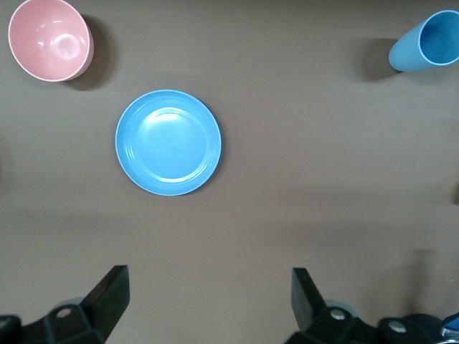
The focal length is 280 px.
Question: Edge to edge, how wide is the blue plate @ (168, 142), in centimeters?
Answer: approximately 20.2 cm

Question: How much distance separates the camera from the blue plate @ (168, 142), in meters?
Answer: approximately 0.541 m

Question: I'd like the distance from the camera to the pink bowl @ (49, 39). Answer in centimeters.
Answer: approximately 50.3 cm

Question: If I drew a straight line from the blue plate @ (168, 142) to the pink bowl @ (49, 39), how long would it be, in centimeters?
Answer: approximately 28.3 cm

